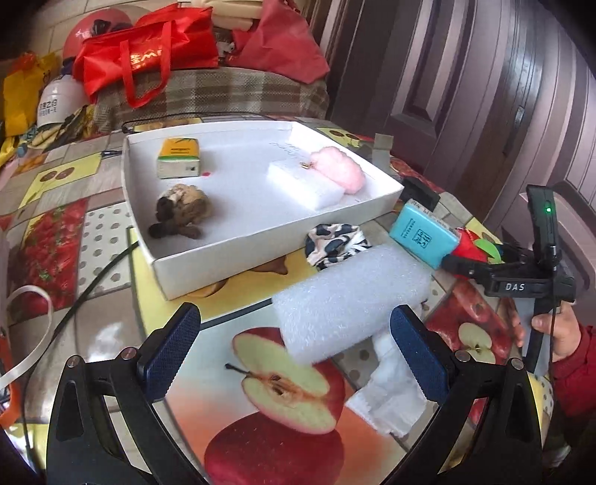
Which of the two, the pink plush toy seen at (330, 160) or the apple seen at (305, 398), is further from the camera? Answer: The pink plush toy sits farther back.
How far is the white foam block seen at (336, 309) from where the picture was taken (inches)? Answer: 4.7 inches from the camera.
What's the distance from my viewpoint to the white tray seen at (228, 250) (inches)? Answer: About 5.5 inches from the camera.
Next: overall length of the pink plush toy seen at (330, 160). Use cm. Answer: Looks like 7.1 centimetres.
